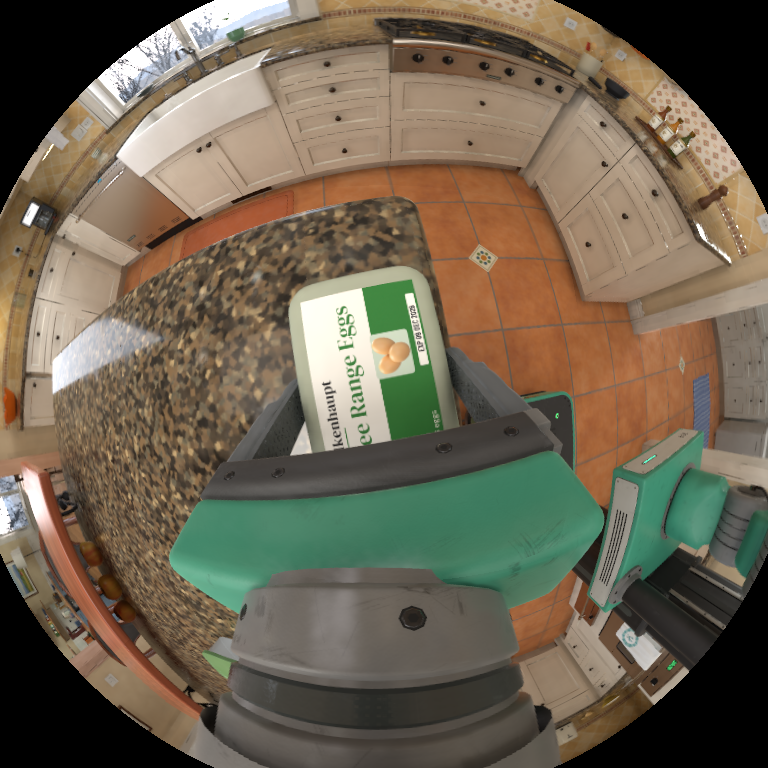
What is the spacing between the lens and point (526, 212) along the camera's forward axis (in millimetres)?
1153

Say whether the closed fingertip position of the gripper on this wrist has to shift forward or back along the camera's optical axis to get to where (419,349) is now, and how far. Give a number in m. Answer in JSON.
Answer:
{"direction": "back", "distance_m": 0.040}

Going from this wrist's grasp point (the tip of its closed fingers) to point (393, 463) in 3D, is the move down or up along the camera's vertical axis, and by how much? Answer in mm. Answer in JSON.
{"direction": "down", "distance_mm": 26}

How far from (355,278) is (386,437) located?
9.9cm

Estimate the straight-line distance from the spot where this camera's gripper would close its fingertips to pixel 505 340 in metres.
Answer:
1.148

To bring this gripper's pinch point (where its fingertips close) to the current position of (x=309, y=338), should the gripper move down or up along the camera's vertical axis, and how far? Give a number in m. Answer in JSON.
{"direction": "up", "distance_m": 0.023}

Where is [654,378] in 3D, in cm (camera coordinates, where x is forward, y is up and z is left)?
(110.0, 4.1, -200.7)

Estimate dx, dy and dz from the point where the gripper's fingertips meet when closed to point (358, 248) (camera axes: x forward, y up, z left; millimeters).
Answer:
(54, 138, 20)

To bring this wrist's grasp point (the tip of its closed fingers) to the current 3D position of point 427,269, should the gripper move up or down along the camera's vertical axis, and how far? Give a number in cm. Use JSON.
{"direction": "up", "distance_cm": 11.3}

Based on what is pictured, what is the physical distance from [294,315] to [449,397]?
0.108 meters

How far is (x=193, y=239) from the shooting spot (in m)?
1.194

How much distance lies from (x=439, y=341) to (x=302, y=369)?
0.084 meters

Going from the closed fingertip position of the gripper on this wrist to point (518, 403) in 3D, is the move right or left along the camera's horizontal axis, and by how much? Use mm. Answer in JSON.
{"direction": "right", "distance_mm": 63}

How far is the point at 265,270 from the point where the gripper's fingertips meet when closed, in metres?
0.184

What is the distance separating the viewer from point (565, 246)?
1124 mm

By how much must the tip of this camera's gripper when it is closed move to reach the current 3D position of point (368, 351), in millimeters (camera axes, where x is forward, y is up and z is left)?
(-40, 14, 3)

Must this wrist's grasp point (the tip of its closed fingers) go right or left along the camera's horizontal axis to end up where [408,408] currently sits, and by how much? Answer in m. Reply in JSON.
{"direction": "right", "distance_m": 0.021}

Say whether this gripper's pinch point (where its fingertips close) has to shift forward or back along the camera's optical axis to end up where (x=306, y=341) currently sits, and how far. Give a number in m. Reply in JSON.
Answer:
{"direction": "back", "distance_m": 0.038}

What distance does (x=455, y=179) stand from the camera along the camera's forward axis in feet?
3.835

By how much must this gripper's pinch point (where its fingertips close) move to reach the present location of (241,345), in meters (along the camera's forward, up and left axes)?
(0.055, 0.037, 0.147)
